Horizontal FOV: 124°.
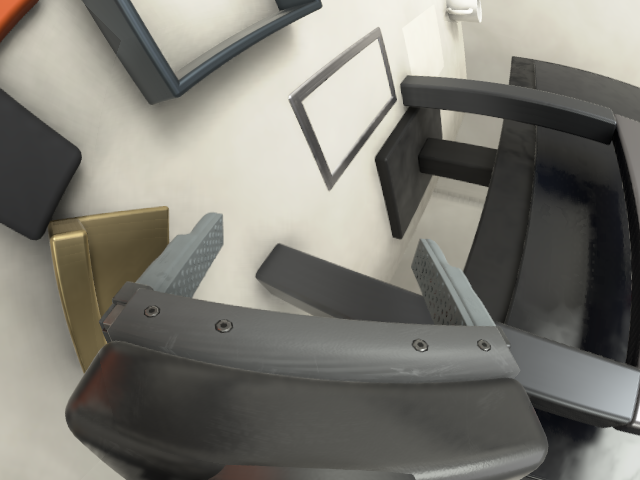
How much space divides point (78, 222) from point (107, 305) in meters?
0.060

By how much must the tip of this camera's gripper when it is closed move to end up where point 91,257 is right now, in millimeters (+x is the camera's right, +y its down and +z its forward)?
(-131, 9, -31)

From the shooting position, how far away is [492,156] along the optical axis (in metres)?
0.401

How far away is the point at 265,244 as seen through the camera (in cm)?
25.5

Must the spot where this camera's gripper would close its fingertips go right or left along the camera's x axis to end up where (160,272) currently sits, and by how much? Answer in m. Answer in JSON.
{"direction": "left", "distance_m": 0.062}

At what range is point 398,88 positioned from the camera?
383 mm

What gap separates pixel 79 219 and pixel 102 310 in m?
0.059

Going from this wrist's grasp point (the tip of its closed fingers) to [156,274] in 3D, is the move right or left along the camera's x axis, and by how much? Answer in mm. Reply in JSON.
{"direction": "left", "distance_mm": 63}

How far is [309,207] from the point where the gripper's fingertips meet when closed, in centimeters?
13.2

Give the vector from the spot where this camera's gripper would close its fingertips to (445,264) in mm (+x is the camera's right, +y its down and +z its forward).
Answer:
(61, 11, -28)

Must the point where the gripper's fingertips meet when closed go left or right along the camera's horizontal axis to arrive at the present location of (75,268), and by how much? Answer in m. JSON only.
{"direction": "left", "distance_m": 0.114}

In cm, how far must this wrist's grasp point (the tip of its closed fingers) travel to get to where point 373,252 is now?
30.2

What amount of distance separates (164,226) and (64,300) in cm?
8.2

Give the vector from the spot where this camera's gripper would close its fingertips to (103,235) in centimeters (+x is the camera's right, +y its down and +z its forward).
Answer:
(-12.4, -0.3, -2.7)

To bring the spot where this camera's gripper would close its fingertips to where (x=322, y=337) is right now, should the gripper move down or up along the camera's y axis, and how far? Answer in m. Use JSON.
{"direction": "down", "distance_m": 0.024}

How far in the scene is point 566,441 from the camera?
144 millimetres

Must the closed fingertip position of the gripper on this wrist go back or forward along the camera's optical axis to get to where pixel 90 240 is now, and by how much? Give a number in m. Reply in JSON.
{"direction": "back", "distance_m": 0.033}

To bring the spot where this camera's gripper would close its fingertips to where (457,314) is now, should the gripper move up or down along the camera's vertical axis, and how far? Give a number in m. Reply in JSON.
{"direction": "down", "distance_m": 0.029}

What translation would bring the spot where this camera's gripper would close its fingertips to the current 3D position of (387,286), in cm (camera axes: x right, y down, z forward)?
(4.8, 3.3, 4.2)

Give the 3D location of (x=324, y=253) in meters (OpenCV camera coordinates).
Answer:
(0.005, 0.015, 0.337)
